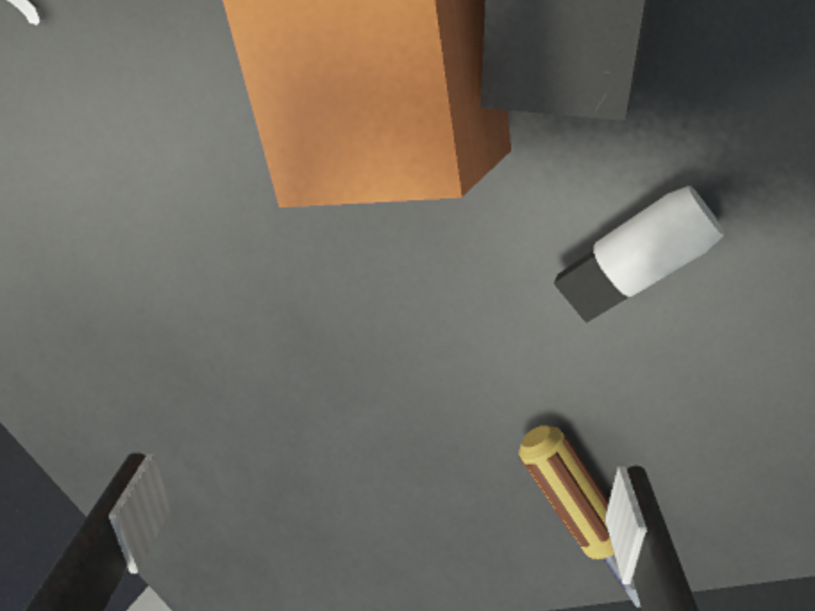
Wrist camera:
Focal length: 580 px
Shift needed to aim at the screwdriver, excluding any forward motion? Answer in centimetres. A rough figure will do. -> 6 cm to the right and 8 cm down should do it.
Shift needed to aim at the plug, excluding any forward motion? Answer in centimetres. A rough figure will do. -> 7 cm to the right and 2 cm up should do it.
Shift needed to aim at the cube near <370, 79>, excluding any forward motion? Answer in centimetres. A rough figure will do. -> 1 cm to the left and 7 cm up should do it.
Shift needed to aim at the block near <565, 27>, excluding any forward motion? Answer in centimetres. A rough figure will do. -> 4 cm to the right and 8 cm up should do it.
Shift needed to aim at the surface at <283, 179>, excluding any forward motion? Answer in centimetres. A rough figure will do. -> 3 cm to the left and 4 cm up should do it.
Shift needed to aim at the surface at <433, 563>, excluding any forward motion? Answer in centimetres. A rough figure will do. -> 0 cm to the right and 16 cm down should do it.
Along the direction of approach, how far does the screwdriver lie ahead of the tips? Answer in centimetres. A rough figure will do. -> 7 cm.
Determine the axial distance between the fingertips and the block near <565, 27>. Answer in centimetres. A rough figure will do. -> Approx. 6 cm.
